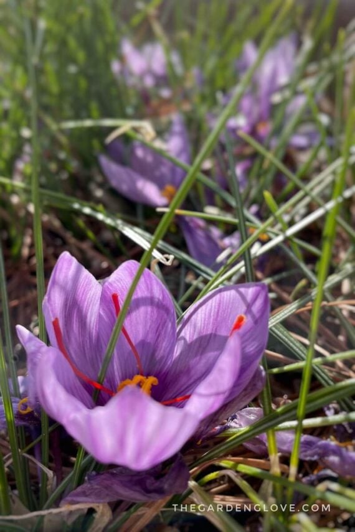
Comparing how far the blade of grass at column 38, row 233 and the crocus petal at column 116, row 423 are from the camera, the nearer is the crocus petal.
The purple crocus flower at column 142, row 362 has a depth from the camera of 22.2 cm.
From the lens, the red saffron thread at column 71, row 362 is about 21.1 cm away.
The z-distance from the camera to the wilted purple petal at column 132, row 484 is 20.1 cm.
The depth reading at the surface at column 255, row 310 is 20.6 cm.
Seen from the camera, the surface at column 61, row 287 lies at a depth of 21.1 cm.
